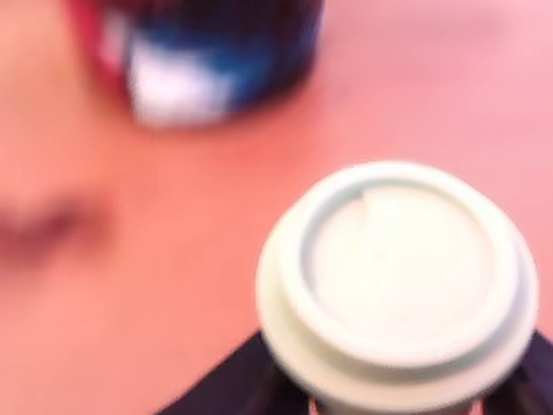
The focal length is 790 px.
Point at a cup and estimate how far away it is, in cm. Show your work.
Pixel: (398, 289)
Endpoints: (296, 203), (485, 393)
Span in the image = sqrt((485 - 296)^2 + (393 - 203)^2) = 268 px
Actual span ≈ 3.4 cm
Depth = focal length * actual span / span in the image = 790 * 3.4 / 268 = 10.0 cm
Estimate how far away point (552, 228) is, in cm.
19.4
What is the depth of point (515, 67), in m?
0.242
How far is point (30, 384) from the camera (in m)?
0.158
